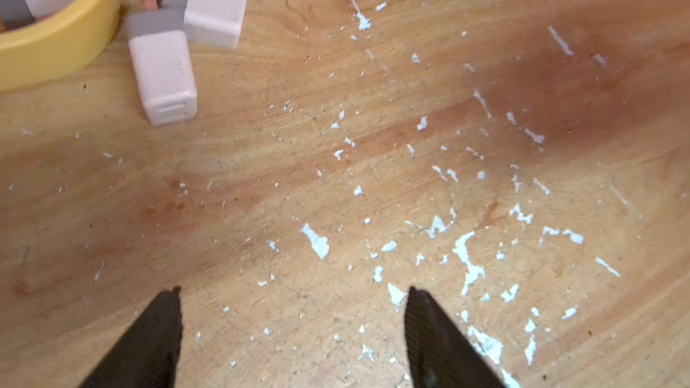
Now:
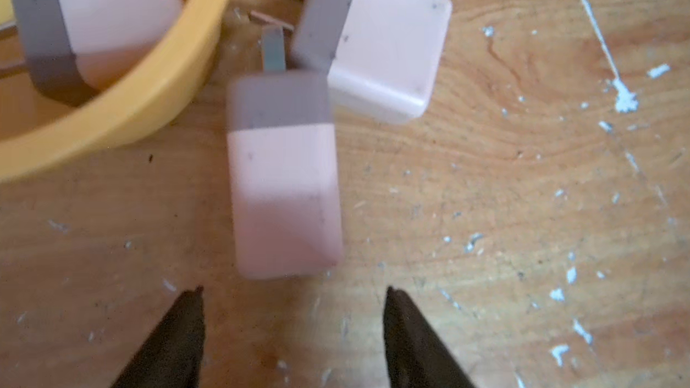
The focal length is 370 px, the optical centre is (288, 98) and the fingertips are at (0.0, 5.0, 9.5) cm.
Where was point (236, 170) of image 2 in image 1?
[135, 57]
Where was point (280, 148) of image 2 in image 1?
[157, 43]
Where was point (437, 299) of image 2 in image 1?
[269, 137]
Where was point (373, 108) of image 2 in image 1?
[213, 34]
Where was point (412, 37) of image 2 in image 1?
out of view
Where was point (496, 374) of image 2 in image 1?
[305, 170]
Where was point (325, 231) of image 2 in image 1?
[185, 77]
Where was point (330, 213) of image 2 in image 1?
[186, 69]
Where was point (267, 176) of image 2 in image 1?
[152, 56]
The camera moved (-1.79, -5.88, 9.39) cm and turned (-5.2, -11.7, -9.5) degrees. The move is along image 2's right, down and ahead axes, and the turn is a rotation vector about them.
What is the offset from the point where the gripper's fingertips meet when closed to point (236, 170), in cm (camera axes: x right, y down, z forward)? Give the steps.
In image 1: (135, 57)
Lens distortion: small
Corrected for the turn = (135, 57) rotated by (5.2, 11.7, 9.5) degrees = (227, 8)
Shift in y = 8 - 170 = -162 px
Pixels from centre = 8 - 98 = -90 px
Depth = (focal length × move down - pixels from centre × move ahead) / shift = (370 × (-5.88) - (-90) × 9.39) / (-162) = (-2175.6 - (-845.1)) / (-162) = -1330.5 / (-162) = 8.2 cm
Right of the camera = (x - centre x) × depth / focal length = (236 - 288) × 8.2 / 370 = -1.2 cm
Down from the camera = (y - centre y) × depth / focal length = (170 - 98) × 8.2 / 370 = 1.6 cm
From the fingertips = (right, down, depth) - fingertips = (-1.2, 1.6, 8.2) - (0.0, 5.0, 9.5) = (-1.2, -3.4, -1.3) cm
If I closed now, would that point be between the fingertips? no
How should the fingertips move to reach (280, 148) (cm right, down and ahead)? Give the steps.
In image 1: (157, 43)
Lens distortion: small
Corrected for the turn = (157, 43) rotated by (5.2, 11.7, 9.5) degrees = (248, -3)
Shift in y = -3 - 148 = -151 px
Pixels from centre = -3 - 98 = -101 px
Depth = (focal length × move down - pixels from centre × move ahead) / shift = (370 × (-5.88) - (-101) × 9.39) / (-151) = (-2175.6 - (-948.39)) / (-151) = -1227.21 / (-151) = 8.1 cm
Right of the camera = (x - centre x) × depth / focal length = (280 - 288) × 8.1 / 370 = -0.2 cm
Down from the camera = (y - centre y) × depth / focal length = (148 - 98) × 8.1 / 370 = 1.1 cm
From the fingertips = (right, down, depth) - fingertips = (-0.2, 1.1, 8.1) - (0.0, 5.0, 9.5) = (-0.2, -3.9, -1.4) cm
If I closed now, would that point be between the fingertips? no
